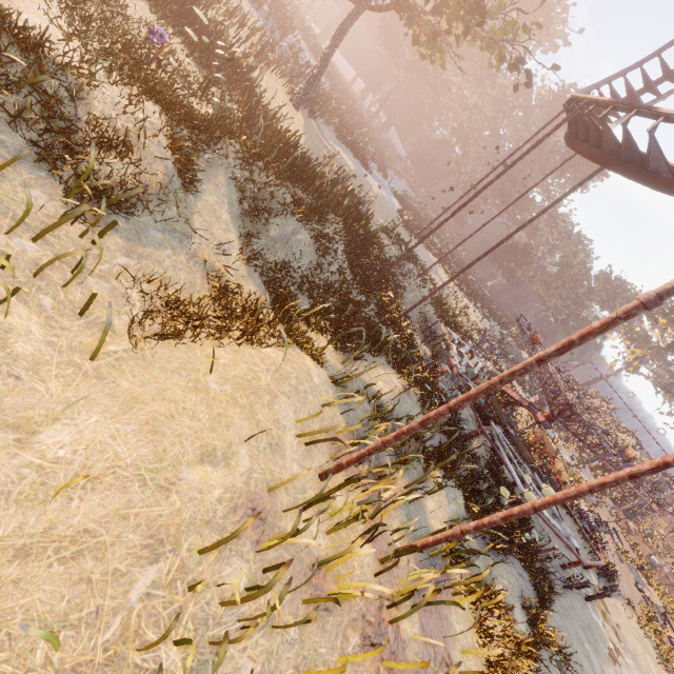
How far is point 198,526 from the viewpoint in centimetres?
385

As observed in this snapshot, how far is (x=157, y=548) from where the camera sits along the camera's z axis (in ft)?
11.4

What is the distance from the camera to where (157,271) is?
6.26 m

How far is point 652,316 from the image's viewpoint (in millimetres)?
38281

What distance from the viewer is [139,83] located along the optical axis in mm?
7309

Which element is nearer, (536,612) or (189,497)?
(189,497)

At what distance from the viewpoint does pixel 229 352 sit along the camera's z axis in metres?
6.62

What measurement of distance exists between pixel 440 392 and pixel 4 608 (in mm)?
14279

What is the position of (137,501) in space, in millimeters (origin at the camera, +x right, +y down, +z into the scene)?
(-2166, 1789, 3658)

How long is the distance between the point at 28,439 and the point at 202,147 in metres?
7.47

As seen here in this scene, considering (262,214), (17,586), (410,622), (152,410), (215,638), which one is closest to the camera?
(17,586)

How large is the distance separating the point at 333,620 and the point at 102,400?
426 cm

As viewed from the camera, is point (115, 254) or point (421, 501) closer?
point (115, 254)

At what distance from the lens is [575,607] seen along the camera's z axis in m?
11.9

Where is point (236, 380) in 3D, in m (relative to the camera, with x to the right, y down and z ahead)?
(-1.81, 0.79, 6.06)

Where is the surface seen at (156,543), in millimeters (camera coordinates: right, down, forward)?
(-1880, 2154, 3508)

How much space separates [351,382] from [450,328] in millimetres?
12614

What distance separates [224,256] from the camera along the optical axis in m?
8.17

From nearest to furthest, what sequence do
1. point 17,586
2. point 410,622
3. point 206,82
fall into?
point 17,586 → point 410,622 → point 206,82

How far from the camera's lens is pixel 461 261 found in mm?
51531

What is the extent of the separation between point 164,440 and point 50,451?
1115mm

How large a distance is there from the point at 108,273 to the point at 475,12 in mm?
19948

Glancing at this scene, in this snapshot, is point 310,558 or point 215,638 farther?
point 310,558
